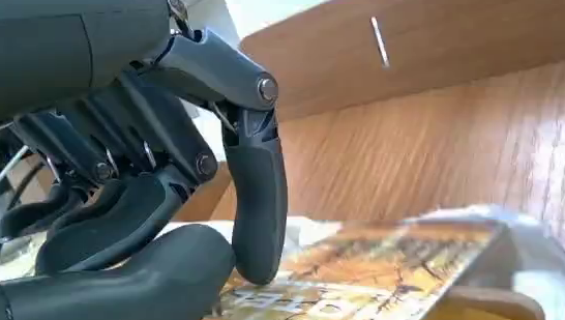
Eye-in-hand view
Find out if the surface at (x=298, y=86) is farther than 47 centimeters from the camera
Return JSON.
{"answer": false}
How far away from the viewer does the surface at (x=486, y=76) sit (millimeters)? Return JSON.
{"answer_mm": 227}
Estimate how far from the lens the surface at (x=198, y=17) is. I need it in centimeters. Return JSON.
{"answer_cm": 68.2}
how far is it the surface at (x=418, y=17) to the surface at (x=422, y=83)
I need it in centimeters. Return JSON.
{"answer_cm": 3.4}
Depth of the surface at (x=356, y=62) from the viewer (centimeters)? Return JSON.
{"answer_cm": 26.1}
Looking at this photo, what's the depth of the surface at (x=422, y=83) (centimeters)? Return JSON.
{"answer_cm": 24.5}
